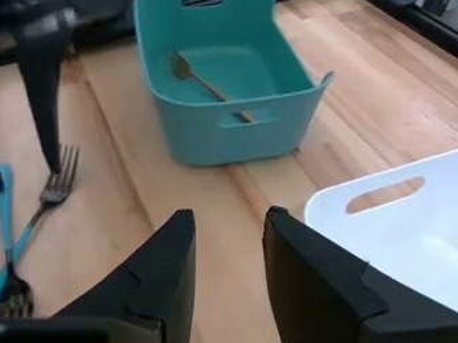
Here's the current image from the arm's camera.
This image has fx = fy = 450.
do i go right to grab the white rectangular plastic bin at pixel (449,240)? Return a boolean.
Answer:
True
With 20 cm more along my pointing direction, would I still be short of the gold utensil at pixel (181,65)? Return a boolean.
Answer:
True
Tool tip moves 18 cm along its heading. Still short of the teal bin at pixel (205,18) afterwards? Return a boolean.
Answer:
True
For a student exercise: find the displacement, in the gripper frame, from the fingertips to the dark fork at pixel (17,292). Give it in centimeters. Positive means right and down and forward.
Answer:
-12.8, 14.1, 15.0
Ignoring left-right and up-down, how far ahead of the fingers along the gripper's axis is the white rectangular plastic bin at pixel (449,240), in centimeters?
Answer:
17.5
To aim straight at the white rectangular plastic bin at pixel (449,240), how far up or down in the end effector's frame should the gripper travel, in centimeters? Use signs: + is down.
Answer:
11.6
